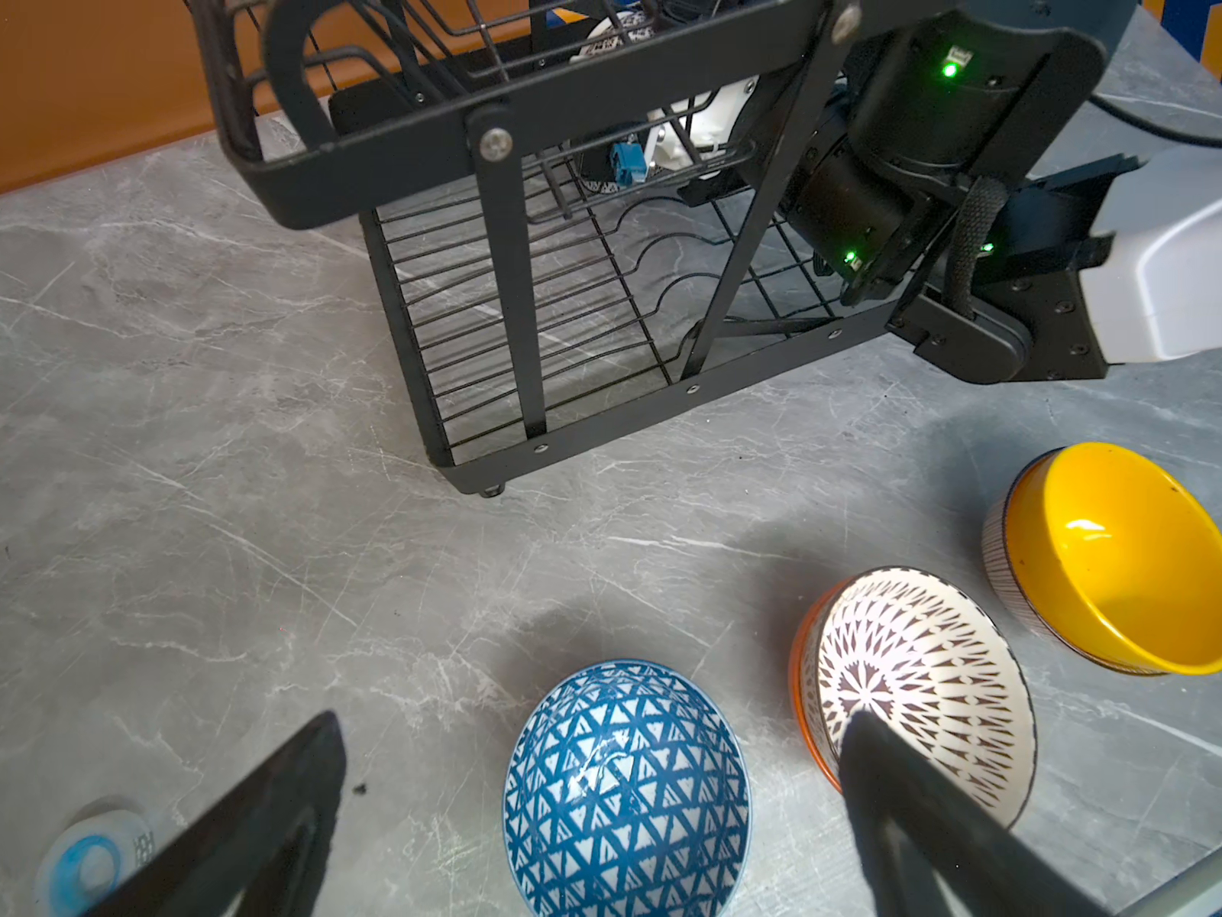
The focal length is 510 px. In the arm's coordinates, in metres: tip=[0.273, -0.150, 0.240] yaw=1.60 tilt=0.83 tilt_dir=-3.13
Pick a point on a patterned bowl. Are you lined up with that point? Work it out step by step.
Patterned bowl: pixel (626, 797)
Spot straight below the gripper: (591, 687)
Error right in the picture ~ 0.020 m
Error up in the picture ~ -0.054 m
Picture right, in the arm's axes = (cos(yaw), sin(yaw)) = (cos(1.60), sin(1.60)) = (-0.029, 1.000)
Picture up, in the arm's axes = (-sin(yaw), cos(yaw)) = (-1.000, -0.029)
Move = error right * picture right + error up * picture up = 0.020 * (-0.029, 1.000) + (-0.054) * (-1.000, -0.029) = (0.053, 0.022) m
Target = tip + move = (0.273, -0.150) + (0.053, 0.022) = (0.326, -0.128) m
Distance to move = sqrt(0.053**2 + 0.022**2) = 0.057 m
Lined up (within 0.02 m)? 0.057 >= 0.02, so no
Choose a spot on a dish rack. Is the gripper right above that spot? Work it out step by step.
Dish rack: pixel (586, 307)
Spot straight below the gripper: (591, 687)
Error right in the picture ~ -0.004 m
Error up in the picture ~ 0.240 m
Picture right, in the arm's axes = (cos(yaw), sin(yaw)) = (cos(1.60), sin(1.60)) = (-0.029, 1.000)
Picture up, in the arm's axes = (-sin(yaw), cos(yaw)) = (-1.000, -0.029)
Move = error right * picture right + error up * picture up = -0.004 * (-0.029, 1.000) + 0.240 * (-1.000, -0.029) = (-0.240, -0.011) m
Target = tip + move = (0.273, -0.150) + (-0.240, -0.011) = (0.033, -0.161) m
Distance to move = sqrt((-0.240)**2 + (-0.011)**2) = 0.240 m
Lined up (within 0.02 m)? 0.240 >= 0.02, so no
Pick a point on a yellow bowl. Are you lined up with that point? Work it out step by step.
Yellow bowl: pixel (1110, 549)
Spot straight below the gripper: (591, 687)
Error right in the picture ~ 0.303 m
Error up in the picture ~ 0.068 m
Picture right, in the arm's axes = (cos(yaw), sin(yaw)) = (cos(1.60), sin(1.60)) = (-0.029, 1.000)
Picture up, in the arm's axes = (-sin(yaw), cos(yaw)) = (-1.000, -0.029)
Move = error right * picture right + error up * picture up = 0.303 * (-0.029, 1.000) + 0.068 * (-1.000, -0.029) = (-0.077, 0.301) m
Target = tip + move = (0.273, -0.150) + (-0.077, 0.301) = (0.196, 0.151) m
Distance to move = sqrt((-0.077)**2 + 0.301**2) = 0.311 m
Lined up (within 0.02 m)? 0.311 >= 0.02, so no
